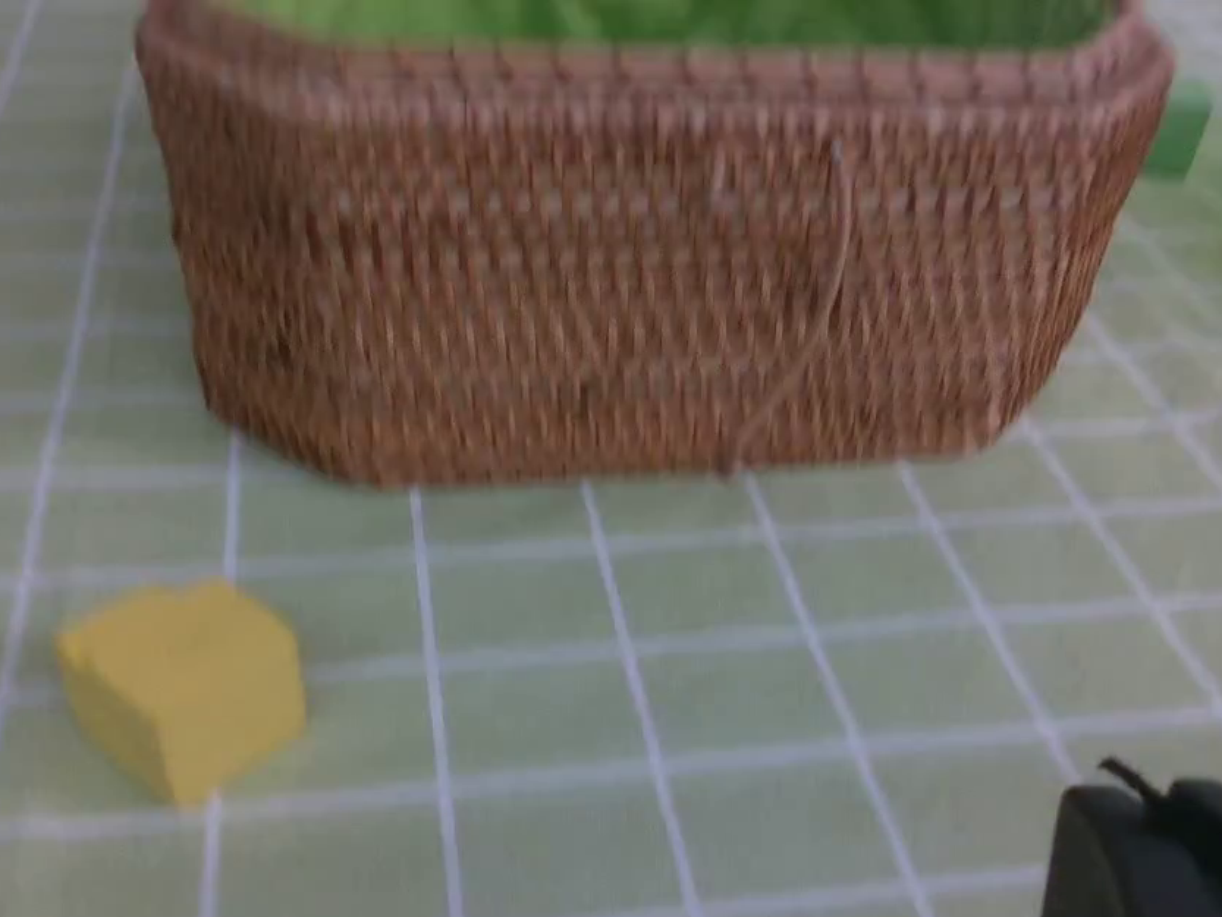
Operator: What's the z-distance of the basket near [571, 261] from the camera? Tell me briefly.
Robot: It's about 12.8 in away.
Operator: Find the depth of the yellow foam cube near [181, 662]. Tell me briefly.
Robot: 10.5 in.
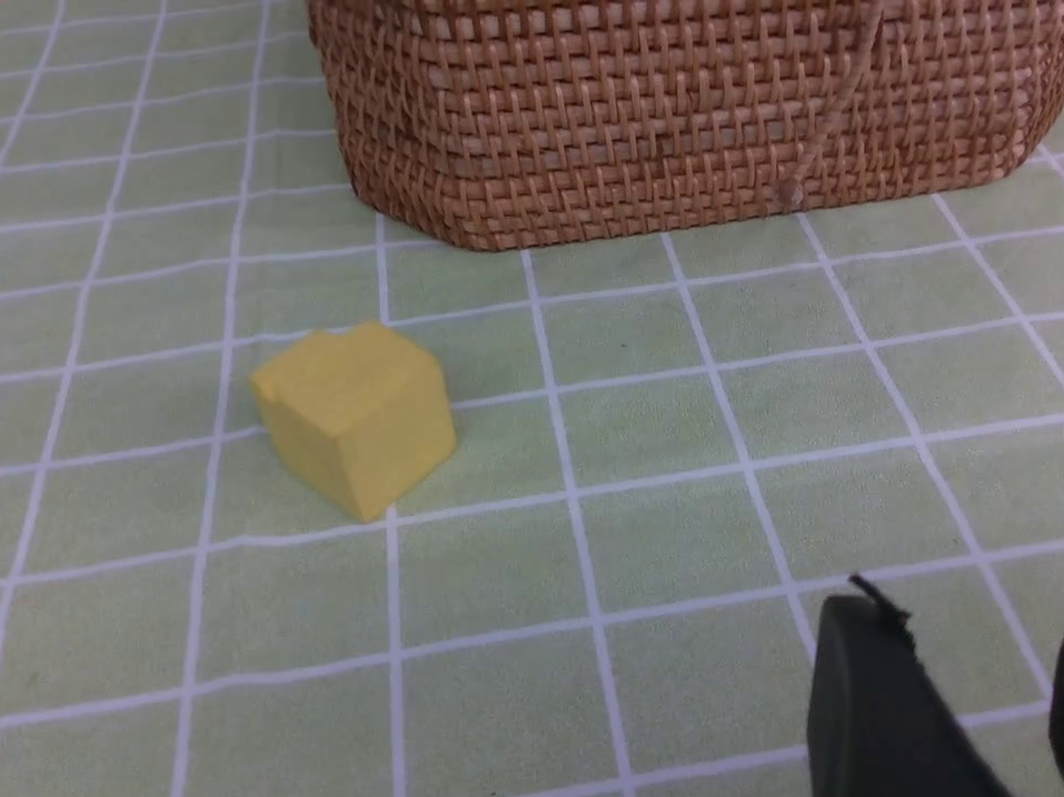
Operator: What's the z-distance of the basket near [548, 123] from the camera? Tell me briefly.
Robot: It's about 12.1 in away.
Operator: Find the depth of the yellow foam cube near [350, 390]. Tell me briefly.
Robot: 9.7 in.
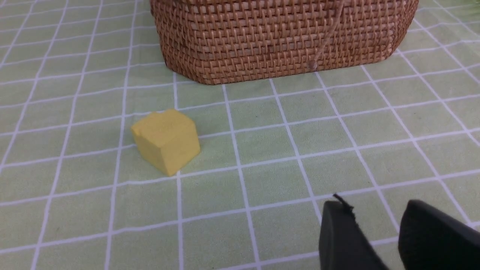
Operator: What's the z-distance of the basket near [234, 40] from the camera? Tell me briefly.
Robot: It's about 12.1 in away.
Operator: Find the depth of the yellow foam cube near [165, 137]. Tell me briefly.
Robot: 9.6 in.
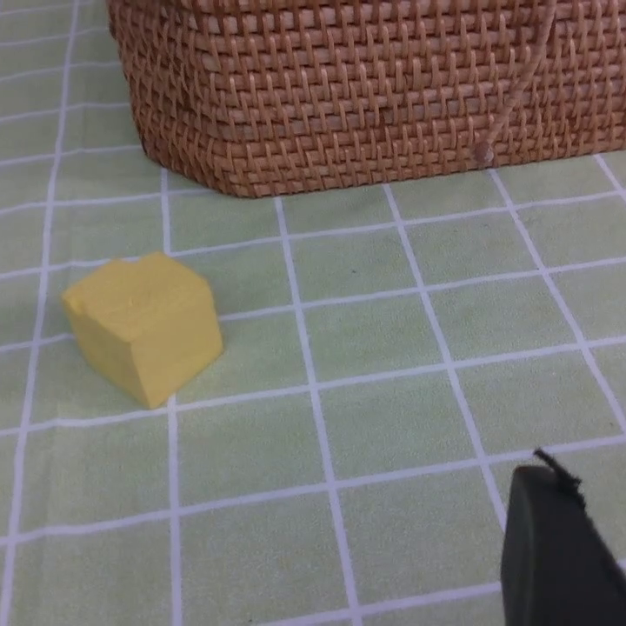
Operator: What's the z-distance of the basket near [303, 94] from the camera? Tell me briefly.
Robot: It's about 12.1 in away.
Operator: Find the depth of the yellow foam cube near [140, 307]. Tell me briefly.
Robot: 9.7 in.
